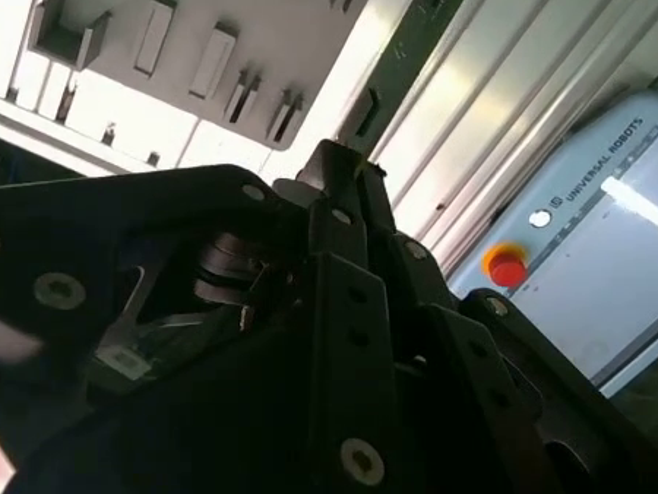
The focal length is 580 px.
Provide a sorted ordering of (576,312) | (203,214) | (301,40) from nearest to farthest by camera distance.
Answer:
(203,214)
(301,40)
(576,312)

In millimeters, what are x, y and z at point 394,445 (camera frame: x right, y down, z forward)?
(8, 24, 73)

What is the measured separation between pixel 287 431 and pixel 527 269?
1.539 ft

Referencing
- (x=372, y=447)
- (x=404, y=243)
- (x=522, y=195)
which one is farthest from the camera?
(x=522, y=195)

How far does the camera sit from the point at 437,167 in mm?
487

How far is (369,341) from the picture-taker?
8.7 centimetres

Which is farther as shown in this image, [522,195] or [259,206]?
[522,195]

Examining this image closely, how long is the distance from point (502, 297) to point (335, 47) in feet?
1.07

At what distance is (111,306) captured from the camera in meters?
0.08

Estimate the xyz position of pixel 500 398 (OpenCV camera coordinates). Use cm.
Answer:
(2.5, 2.2, 8.8)

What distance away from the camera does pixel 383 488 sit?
66mm

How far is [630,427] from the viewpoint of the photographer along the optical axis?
0.11 m

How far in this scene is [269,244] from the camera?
0.380 ft

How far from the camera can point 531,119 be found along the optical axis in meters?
0.46

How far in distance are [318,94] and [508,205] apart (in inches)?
7.16

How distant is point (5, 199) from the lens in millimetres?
82

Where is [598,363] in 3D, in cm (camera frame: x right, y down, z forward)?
(26.4, 11.3, 58.2)

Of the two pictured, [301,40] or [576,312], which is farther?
[576,312]

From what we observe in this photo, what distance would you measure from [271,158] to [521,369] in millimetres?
386

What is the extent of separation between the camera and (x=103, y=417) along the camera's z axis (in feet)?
0.21

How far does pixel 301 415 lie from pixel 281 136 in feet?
1.25

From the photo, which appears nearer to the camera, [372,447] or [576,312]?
[372,447]

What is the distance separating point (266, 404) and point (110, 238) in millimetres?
34
